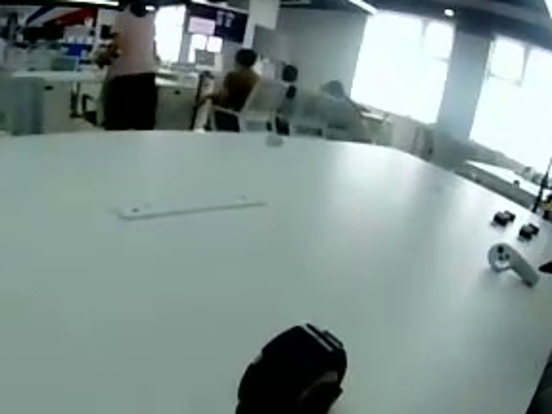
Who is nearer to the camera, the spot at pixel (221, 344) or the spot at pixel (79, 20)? The spot at pixel (221, 344).
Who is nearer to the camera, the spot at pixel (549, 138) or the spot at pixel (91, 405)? The spot at pixel (91, 405).
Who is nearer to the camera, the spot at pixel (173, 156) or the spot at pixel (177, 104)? The spot at pixel (173, 156).
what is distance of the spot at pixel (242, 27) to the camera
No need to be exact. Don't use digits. Three hundred ninety-six centimetres.
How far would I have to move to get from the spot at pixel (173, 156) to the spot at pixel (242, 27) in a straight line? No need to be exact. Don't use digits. Three hundred forty-three centimetres.
